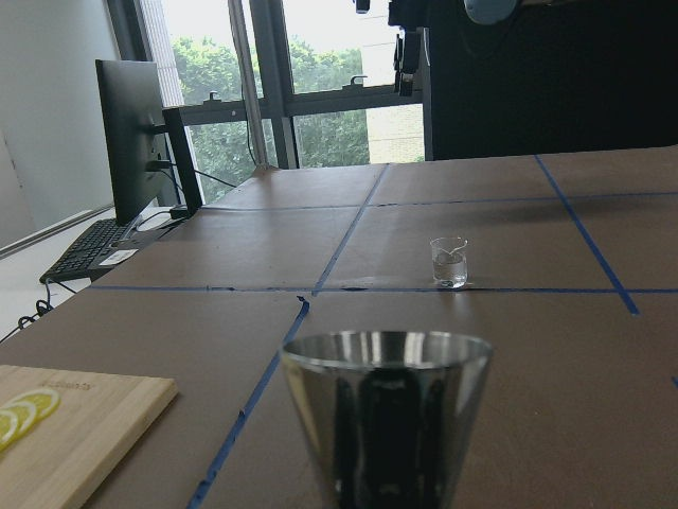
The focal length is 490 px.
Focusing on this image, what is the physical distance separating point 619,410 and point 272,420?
311 millimetres

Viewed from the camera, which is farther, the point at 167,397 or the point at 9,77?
the point at 9,77

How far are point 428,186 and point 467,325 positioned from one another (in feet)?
2.082

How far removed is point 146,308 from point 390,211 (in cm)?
51.8

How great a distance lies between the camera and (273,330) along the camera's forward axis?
2.055 feet

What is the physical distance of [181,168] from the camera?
1237mm

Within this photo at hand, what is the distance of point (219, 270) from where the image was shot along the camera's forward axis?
823 mm

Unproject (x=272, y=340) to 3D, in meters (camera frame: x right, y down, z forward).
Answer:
(-0.082, 0.102, 0.602)

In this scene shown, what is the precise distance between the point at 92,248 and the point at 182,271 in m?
0.580

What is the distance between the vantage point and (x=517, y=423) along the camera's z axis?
1.409 feet

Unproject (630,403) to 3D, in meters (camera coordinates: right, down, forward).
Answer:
(0.258, 0.130, 0.436)

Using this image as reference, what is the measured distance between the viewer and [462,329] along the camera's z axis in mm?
578

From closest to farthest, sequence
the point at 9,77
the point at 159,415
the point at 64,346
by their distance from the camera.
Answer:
the point at 159,415 < the point at 64,346 < the point at 9,77

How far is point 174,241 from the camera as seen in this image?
0.995m

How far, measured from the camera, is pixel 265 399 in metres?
0.499

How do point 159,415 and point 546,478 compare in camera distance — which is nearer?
point 546,478

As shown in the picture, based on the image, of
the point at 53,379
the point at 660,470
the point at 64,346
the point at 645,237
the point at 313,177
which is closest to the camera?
the point at 660,470

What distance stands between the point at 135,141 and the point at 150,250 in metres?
0.281

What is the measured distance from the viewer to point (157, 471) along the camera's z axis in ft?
1.387

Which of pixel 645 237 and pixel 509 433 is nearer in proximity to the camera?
pixel 509 433

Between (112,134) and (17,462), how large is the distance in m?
0.694

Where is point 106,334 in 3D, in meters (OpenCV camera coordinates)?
(-0.313, 0.104, 0.661)

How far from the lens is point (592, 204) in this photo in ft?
3.028
